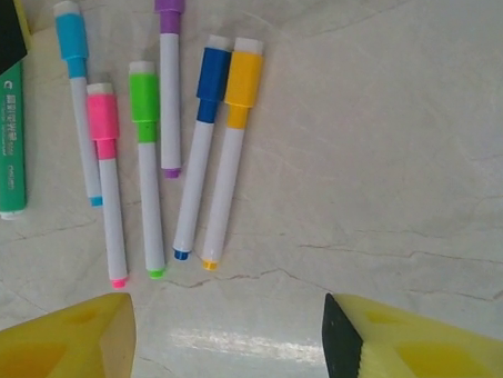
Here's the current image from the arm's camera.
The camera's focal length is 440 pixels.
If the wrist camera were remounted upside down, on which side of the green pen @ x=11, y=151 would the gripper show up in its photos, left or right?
Left.
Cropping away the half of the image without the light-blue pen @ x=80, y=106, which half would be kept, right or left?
Left.
